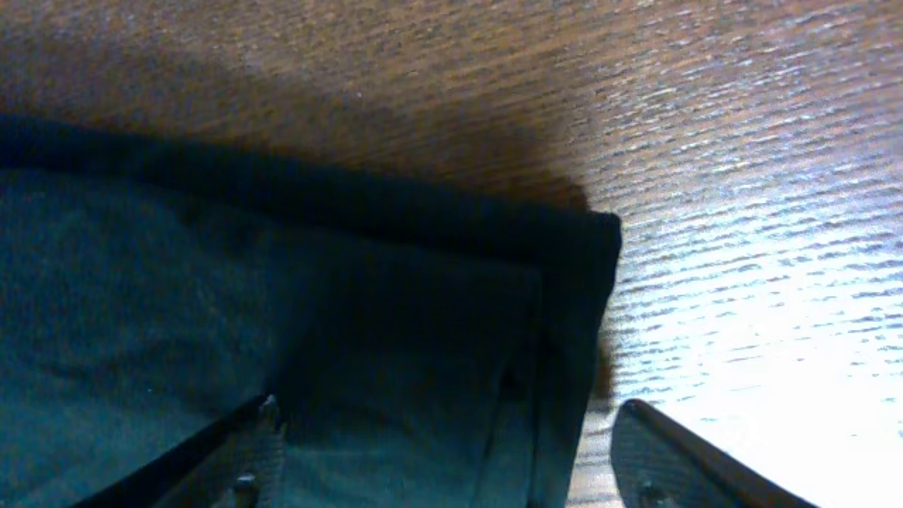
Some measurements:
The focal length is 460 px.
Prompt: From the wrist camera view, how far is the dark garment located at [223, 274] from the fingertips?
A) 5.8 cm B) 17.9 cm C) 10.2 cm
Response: A)

